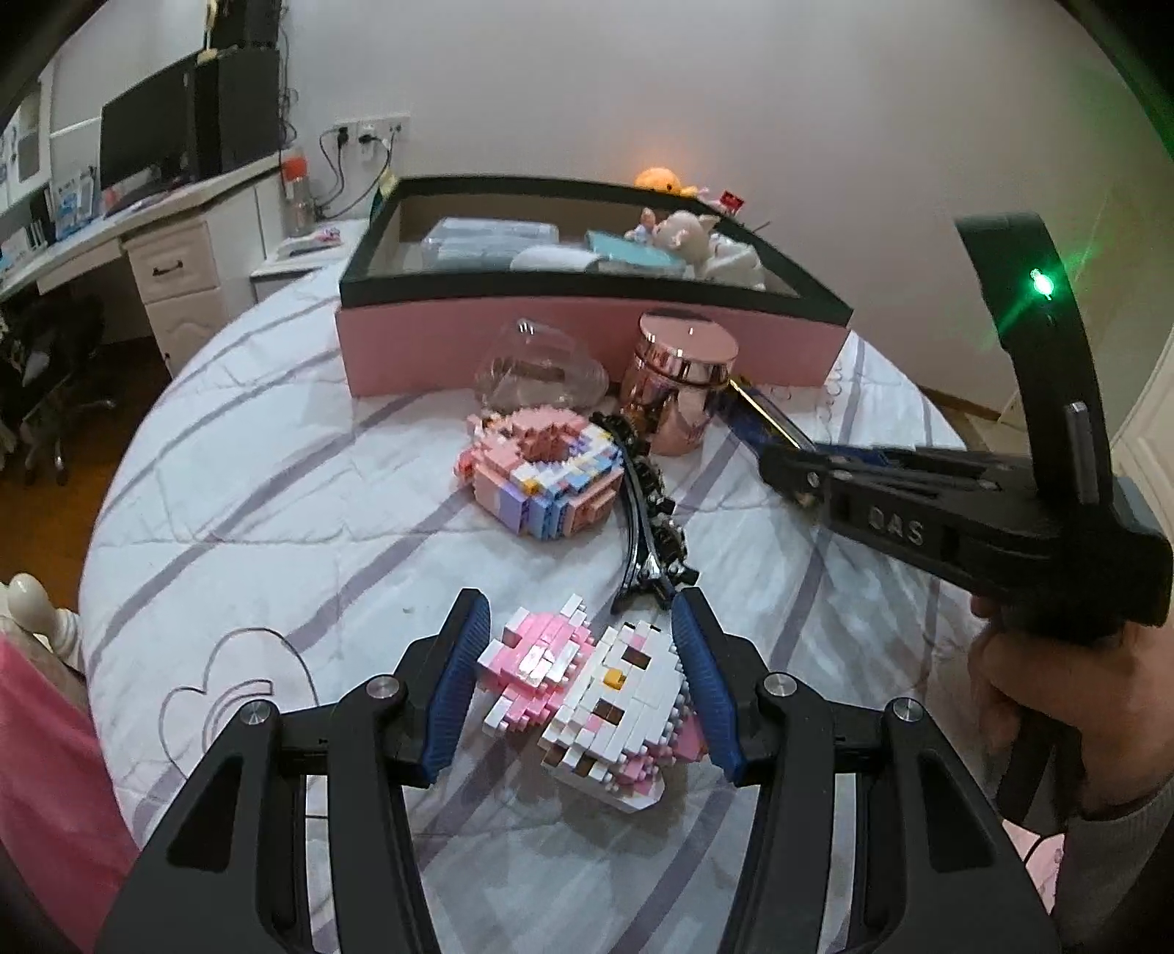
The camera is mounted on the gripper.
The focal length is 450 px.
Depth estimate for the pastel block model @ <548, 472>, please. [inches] 5.8 inches
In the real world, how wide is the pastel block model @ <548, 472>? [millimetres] 56 millimetres
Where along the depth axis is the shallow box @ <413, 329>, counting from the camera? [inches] 6.9 inches
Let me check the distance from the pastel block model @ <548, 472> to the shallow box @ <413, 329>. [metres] 0.090 metres
